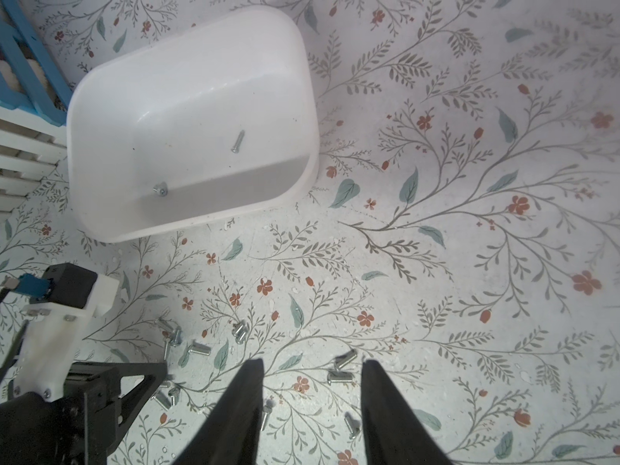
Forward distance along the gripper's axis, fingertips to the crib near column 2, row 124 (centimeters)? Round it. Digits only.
22
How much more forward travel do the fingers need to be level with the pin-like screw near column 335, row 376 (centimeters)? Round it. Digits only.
10
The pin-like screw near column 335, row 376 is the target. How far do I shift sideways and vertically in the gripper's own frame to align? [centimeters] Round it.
2 right, 14 down
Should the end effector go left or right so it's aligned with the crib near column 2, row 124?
left
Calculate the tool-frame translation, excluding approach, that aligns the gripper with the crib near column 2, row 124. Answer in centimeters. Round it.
33 left, 6 up
